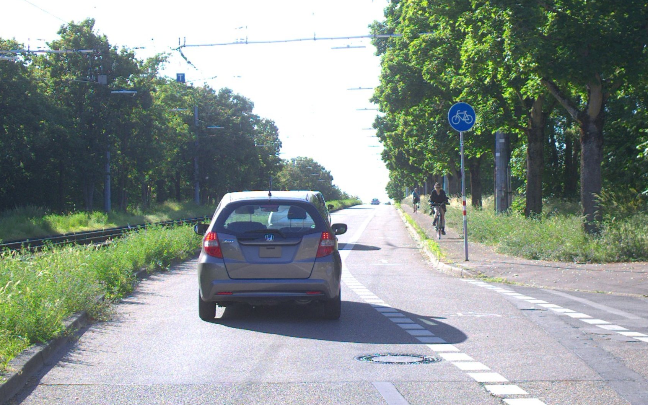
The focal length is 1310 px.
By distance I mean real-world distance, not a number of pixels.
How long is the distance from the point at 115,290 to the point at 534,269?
10054mm

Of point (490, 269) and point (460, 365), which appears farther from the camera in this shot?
point (490, 269)

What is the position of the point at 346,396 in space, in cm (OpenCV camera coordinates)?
(16, 140, 953)

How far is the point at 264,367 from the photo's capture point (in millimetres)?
11128

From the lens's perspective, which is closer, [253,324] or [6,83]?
[253,324]

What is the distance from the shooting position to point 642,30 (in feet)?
86.8

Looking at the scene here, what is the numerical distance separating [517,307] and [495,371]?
6071 millimetres

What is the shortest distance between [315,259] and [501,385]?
447cm

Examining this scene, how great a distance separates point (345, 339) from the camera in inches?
519

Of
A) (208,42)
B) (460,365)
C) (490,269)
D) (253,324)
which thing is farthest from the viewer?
(208,42)

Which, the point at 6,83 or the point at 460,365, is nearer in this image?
the point at 460,365

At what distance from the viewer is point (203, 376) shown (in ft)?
34.6

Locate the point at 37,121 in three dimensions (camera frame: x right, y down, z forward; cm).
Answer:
(-1712, -481, 7853)

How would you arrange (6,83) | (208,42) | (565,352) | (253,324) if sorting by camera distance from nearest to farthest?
(565,352) → (253,324) → (208,42) → (6,83)

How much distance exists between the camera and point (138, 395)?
9.57 m

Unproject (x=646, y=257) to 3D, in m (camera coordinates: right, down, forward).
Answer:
(6.21, 1.06, 25.18)

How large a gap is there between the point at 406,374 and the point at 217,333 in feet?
11.4

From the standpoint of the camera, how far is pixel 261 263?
1423 cm

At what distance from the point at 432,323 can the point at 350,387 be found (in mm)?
4990

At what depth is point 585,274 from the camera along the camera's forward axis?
74.3 ft

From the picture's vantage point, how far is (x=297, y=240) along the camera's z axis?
1421 centimetres

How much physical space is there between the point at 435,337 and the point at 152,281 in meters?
8.61

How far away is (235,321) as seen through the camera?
1497cm
